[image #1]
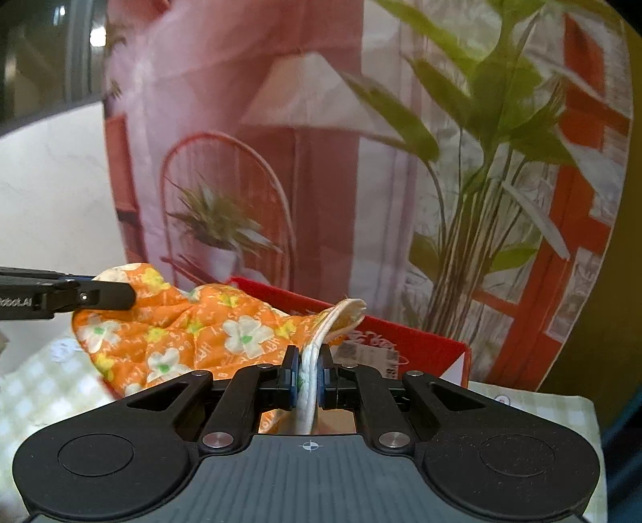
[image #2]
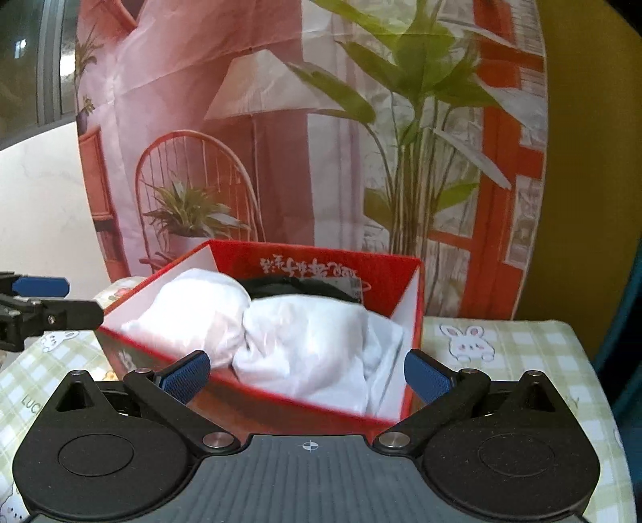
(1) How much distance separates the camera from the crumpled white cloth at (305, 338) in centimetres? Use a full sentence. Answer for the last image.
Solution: The crumpled white cloth at (305, 338) sits 24.4 cm from the camera.
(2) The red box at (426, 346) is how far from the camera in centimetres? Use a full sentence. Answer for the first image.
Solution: The camera is separated from the red box at (426, 346) by 30.4 cm.
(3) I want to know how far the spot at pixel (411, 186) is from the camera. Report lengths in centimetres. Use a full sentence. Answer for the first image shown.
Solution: The camera sees the spot at pixel (411, 186) at a depth of 39.3 cm.
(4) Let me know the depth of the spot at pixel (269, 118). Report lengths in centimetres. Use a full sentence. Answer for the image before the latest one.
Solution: The spot at pixel (269, 118) lies at roughly 45.6 cm from the camera.
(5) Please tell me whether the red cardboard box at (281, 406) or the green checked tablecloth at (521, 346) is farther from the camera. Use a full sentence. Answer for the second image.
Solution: Depth comparison of the red cardboard box at (281, 406) and the green checked tablecloth at (521, 346): the farther is the green checked tablecloth.
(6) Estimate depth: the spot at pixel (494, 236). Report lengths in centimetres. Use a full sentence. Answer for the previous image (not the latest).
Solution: As far as I can tell, the spot at pixel (494, 236) is 35.3 cm from the camera.
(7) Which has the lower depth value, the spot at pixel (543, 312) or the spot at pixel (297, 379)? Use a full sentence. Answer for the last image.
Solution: Of the spot at pixel (543, 312) and the spot at pixel (297, 379), the shallower in depth is the spot at pixel (297, 379).
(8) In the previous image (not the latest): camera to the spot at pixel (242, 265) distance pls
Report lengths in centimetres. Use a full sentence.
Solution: Seen from the camera, the spot at pixel (242, 265) lies at a depth of 65.3 cm.
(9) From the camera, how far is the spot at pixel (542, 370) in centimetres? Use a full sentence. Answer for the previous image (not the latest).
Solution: In camera coordinates, the spot at pixel (542, 370) has a depth of 37.4 cm.
